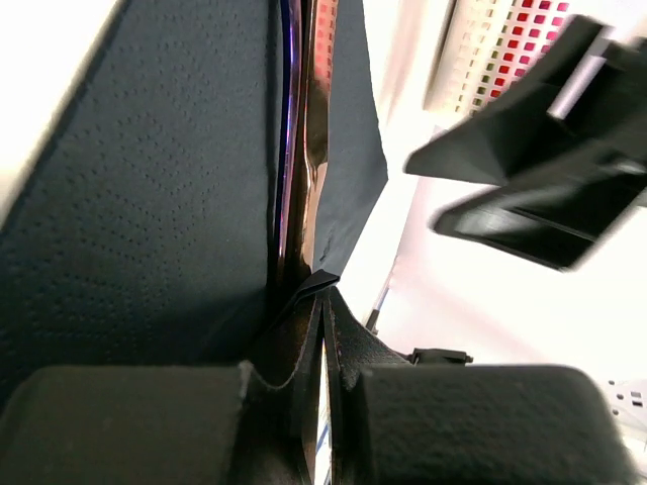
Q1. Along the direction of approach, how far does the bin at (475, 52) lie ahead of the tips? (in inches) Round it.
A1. ~11 inches

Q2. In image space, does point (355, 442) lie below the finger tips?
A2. yep

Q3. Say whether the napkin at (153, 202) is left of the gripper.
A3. yep

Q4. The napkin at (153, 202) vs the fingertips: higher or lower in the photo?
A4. higher

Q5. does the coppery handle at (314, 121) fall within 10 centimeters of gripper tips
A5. yep

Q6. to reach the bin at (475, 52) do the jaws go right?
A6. yep

